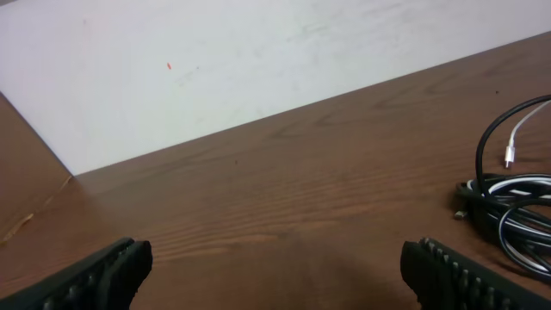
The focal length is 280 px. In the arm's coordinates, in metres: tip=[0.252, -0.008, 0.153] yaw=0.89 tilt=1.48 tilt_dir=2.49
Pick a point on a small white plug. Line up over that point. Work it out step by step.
Small white plug: at (510, 151)
Going straight down, the gripper lands: below the picture
Error right in the picture ≈ 0.229 m
Error up in the picture ≈ 0.203 m
Picture right, in the arm's axes = (cos(yaw), sin(yaw)) = (cos(0.89), sin(0.89)) = (0.629, 0.777)
Picture up, in the arm's axes = (-sin(yaw), cos(yaw)) = (-0.777, 0.629)
Move = error right · picture right + error up · picture up = 0.229 · (0.629, 0.777) + 0.203 · (-0.777, 0.629) = (-0.014, 0.306) m
Goal = tip + move = (0.252, -0.008) + (-0.014, 0.306) = (0.238, 0.298) m
Length of the move = √((-0.014)² + 0.306²) = 0.306 m
Lined up to begin with (within 0.02 m)? 0.306 ≥ 0.02, so no
